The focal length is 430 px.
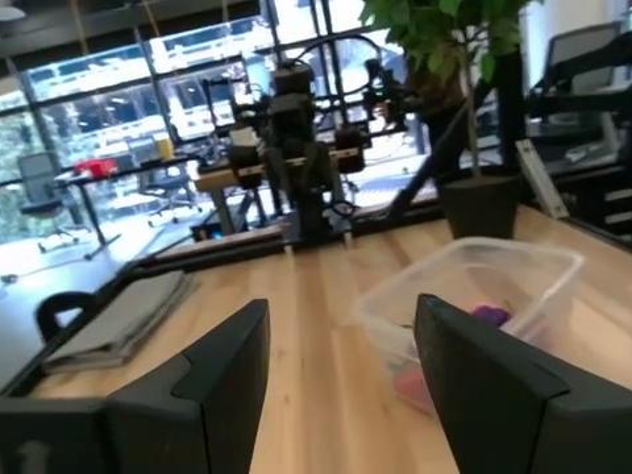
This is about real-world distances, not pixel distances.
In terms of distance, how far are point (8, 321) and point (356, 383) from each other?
3.693m

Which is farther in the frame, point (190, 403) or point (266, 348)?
point (266, 348)

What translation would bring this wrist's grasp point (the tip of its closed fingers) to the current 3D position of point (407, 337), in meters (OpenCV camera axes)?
(0.056, 0.048, 0.182)

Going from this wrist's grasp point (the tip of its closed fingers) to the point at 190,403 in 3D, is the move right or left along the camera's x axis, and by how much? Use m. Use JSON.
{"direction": "left", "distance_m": 0.023}

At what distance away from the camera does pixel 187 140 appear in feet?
14.345

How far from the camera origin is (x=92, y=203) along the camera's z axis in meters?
4.393

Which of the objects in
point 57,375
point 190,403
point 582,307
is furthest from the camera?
point 57,375

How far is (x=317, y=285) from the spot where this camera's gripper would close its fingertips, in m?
0.499

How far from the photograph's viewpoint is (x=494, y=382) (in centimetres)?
7.0

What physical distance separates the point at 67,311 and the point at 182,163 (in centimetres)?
399.4

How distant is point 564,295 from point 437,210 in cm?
45.5

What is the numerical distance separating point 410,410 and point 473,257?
0.162 metres

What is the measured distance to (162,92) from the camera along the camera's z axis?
4.241m

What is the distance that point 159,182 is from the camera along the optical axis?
443.1 centimetres

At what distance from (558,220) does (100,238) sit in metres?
4.663

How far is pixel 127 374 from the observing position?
0.477 m

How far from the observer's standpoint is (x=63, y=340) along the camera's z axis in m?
0.566

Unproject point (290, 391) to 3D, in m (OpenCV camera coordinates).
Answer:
(-0.024, 0.143, 0.393)

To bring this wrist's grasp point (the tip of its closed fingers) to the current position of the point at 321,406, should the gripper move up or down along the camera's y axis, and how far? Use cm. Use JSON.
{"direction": "down", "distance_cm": 12.6}

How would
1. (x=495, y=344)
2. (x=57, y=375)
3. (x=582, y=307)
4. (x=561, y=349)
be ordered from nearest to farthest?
1. (x=495, y=344)
2. (x=561, y=349)
3. (x=582, y=307)
4. (x=57, y=375)

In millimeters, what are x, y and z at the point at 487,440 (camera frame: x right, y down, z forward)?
(29, 34, 72)

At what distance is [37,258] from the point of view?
444.2 cm

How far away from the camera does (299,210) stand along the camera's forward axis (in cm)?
76.2

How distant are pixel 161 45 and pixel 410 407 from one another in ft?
14.978

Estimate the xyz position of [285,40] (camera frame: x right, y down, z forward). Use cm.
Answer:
(-28.7, -179.9, 389.5)

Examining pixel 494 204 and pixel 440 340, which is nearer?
pixel 440 340
